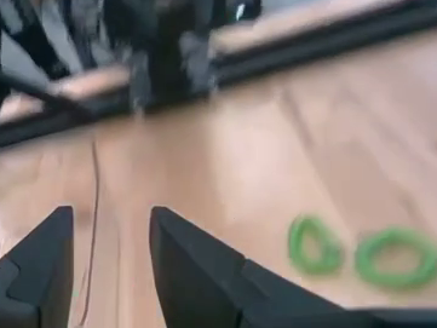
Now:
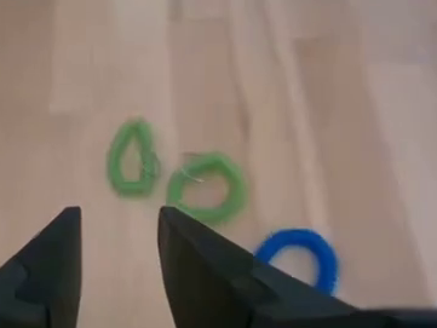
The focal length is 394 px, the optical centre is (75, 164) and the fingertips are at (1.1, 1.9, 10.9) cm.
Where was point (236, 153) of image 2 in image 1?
[410, 224]
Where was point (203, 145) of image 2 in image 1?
[374, 225]
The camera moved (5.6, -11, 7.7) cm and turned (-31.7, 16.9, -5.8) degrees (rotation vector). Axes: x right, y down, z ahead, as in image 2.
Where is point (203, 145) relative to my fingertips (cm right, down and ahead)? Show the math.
In image 1: (374, 225)
Lens distortion: small
Without the rotation = (374, 225) rotated by (31.7, -16.9, 5.8) degrees = (233, 27)
Parallax in y = 27 - 145 = -118 px
Pixels from centre = 27 - 164 = -137 px
Depth = (focal length * move down - pixels from centre * move ahead) / parallax = (394 * (-11) - (-137) * 7.7) / (-118) = (-4334 - (-1054.9)) / (-118) = -3279.1 / (-118) = 27.8 cm
Right of the camera = (x - centre x) * depth / focal length = (203 - 75) * 27.8 / 394 = 9.0 cm
Down from the camera = (y - centre y) * depth / focal length = (145 - 164) * 27.8 / 394 = -1.3 cm
From the fingertips = (right, down, depth) - fingertips = (9.0, -1.3, 27.8) - (1.1, 1.9, 10.9) = (7.9, -3.2, 16.9) cm
Between the fingers? no
